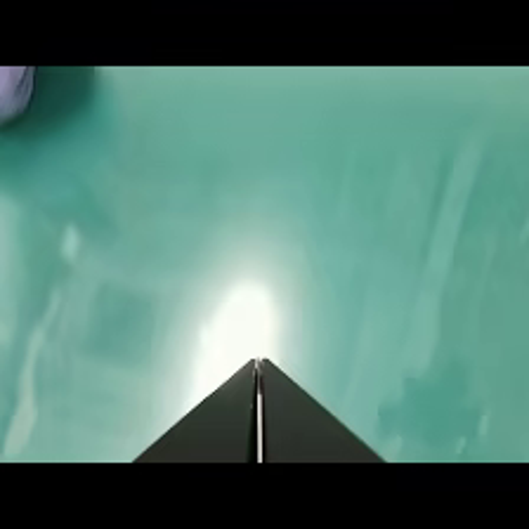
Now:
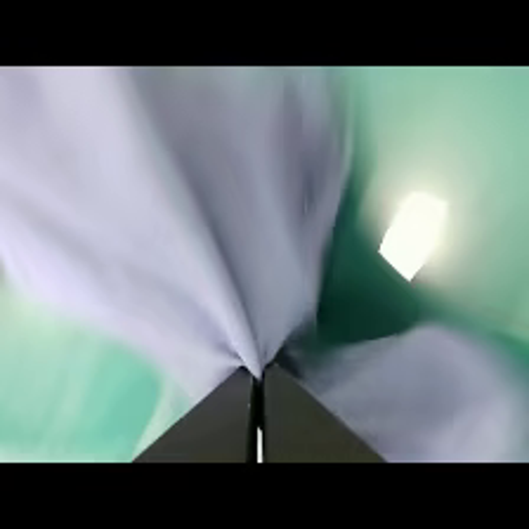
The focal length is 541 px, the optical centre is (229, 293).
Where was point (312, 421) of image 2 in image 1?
on the gripper
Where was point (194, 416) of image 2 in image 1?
on the gripper
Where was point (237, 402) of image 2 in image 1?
on the gripper
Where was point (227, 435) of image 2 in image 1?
on the gripper
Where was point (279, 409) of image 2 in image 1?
on the gripper
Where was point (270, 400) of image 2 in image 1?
on the gripper
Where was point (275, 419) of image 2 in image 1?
on the gripper
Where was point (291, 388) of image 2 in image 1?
on the gripper
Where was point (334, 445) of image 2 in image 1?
on the gripper
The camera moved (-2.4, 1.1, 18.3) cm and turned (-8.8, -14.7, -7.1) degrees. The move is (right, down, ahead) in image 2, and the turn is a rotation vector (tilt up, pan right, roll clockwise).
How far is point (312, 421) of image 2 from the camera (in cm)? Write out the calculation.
Same point in image 1: it moves with the camera, so can't triangulate
Depth ≈ 12.2 cm
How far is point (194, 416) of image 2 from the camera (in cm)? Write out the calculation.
Same point in image 1: it moves with the camera, so can't triangulate
Depth ≈ 12.5 cm
